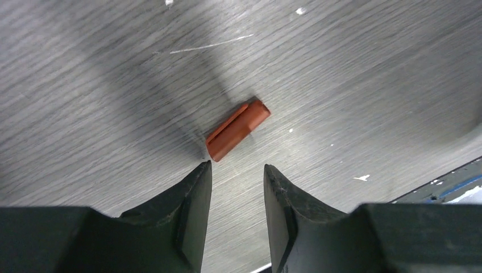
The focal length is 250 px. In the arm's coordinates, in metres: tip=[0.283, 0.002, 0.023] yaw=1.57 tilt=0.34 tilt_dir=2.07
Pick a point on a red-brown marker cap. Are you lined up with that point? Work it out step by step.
Red-brown marker cap: pixel (237, 131)
Spot straight below the gripper: (231, 154)
Error right in the picture ≈ 0.002 m
Error up in the picture ≈ 0.025 m
Picture right, in the arm's axes = (cos(yaw), sin(yaw)) = (cos(1.57), sin(1.57)) = (0.001, 1.000)
Picture up, in the arm's axes = (-sin(yaw), cos(yaw)) = (-1.000, 0.001)
Move = error right · picture right + error up · picture up = 0.002 · (0.001, 1.000) + 0.025 · (-1.000, 0.001) = (-0.025, 0.002) m
New position = tip + move = (0.283, 0.002) + (-0.025, 0.002) = (0.258, 0.004) m
Distance to move = √((-0.025)² + 0.002²) = 0.025 m
Lined up (within 0.02 m)? 0.025 ≥ 0.02, so no
